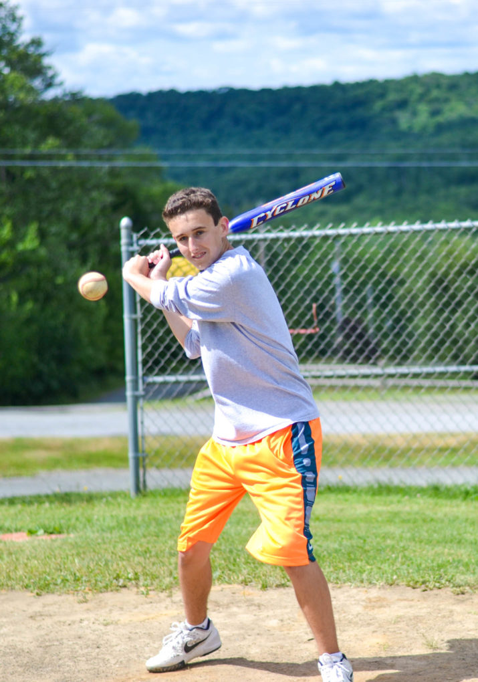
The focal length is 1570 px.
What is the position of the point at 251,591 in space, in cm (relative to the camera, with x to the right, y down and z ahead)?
(7, 133, 831)

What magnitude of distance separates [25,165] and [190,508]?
141 feet

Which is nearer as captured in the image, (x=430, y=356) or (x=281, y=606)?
(x=281, y=606)

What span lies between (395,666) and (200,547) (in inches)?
35.9

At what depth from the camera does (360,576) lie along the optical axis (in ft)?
27.6

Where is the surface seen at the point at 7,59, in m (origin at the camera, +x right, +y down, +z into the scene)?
(-7.78, -9.45, 52.59)

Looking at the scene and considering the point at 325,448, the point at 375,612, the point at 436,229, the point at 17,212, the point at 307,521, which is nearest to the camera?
the point at 307,521

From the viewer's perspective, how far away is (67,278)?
146 ft

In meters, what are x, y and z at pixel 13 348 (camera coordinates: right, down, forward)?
(-5.67, 0.18, 39.31)

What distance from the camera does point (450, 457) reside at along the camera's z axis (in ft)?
56.4

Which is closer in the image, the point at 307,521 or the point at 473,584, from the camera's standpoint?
the point at 307,521

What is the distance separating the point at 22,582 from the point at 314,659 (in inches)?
106

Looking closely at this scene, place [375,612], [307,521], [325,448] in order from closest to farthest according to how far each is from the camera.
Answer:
[307,521] → [375,612] → [325,448]

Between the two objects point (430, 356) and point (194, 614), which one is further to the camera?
point (430, 356)

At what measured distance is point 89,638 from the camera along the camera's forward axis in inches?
282

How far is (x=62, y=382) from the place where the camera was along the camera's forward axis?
141 ft

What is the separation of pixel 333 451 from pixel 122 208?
44076mm

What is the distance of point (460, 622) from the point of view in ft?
23.4

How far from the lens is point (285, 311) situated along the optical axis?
1600 centimetres

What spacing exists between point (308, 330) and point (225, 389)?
19.5 ft

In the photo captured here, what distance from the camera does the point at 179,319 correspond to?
21.1 ft

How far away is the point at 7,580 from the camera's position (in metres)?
8.80

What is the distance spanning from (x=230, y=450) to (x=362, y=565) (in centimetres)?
298
